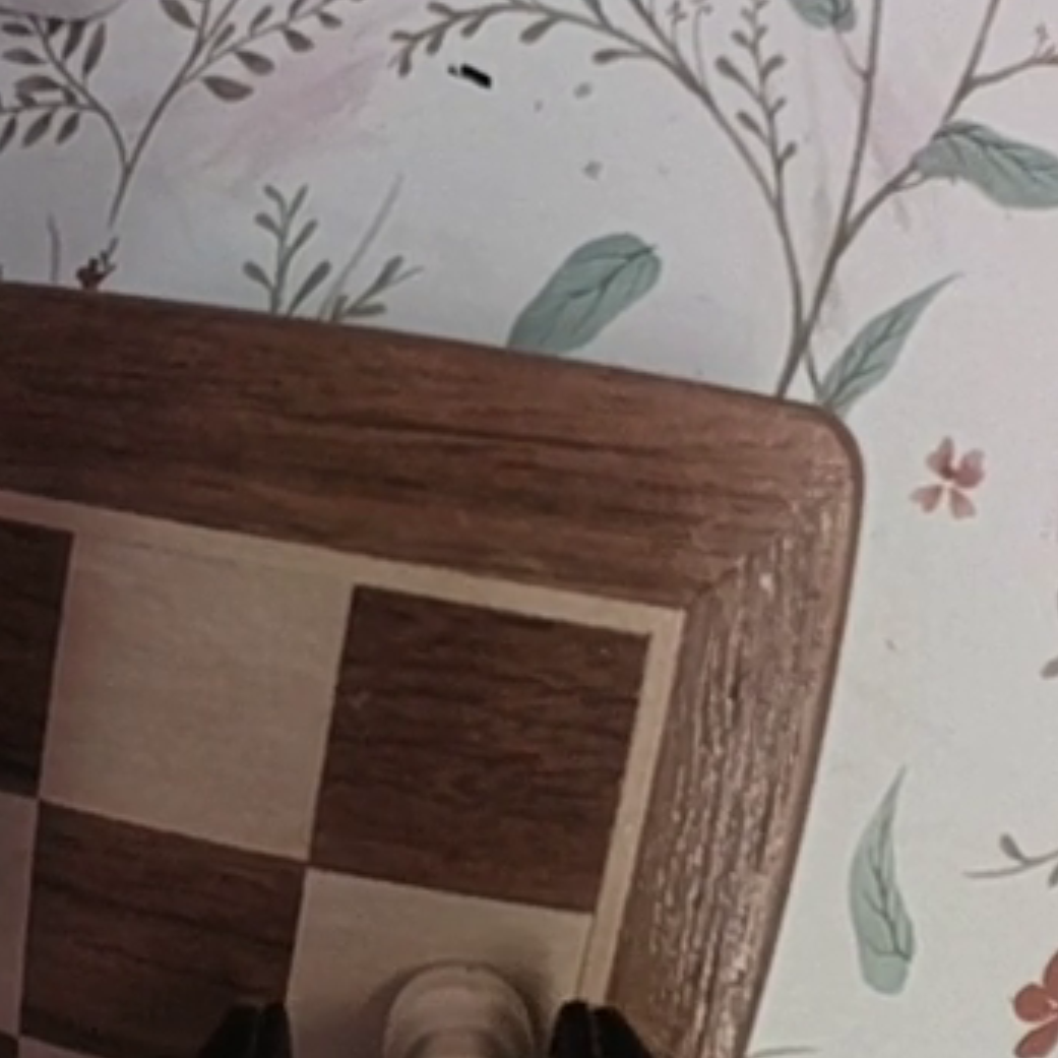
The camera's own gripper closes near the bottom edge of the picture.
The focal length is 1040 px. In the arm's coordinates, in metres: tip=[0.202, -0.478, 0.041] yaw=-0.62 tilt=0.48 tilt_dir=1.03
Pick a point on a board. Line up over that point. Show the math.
Board: pixel (224, 660)
Where the gripper would land: (424, 1051)
Error right in the picture ≈ -0.021 m
Error up in the picture ≈ 0.039 m
Picture right, in the arm's axes = (cos(yaw), sin(yaw)) = (cos(-0.62), sin(-0.62)) = (0.814, -0.581)
Picture up, in the arm's axes = (-sin(yaw), cos(yaw)) = (0.581, 0.814)
Move = error right × picture right + error up × picture up = -0.021 × (0.814, -0.581) + 0.039 × (0.581, 0.814) = (0.006, 0.044) m
Target = tip + move = (0.202, -0.478) + (0.006, 0.044) = (0.208, -0.434) m
Distance to move = √(0.006² + 0.044²) = 0.044 m
Lined up to begin with (within 0.02 m)? 0.044 ≥ 0.02, so no
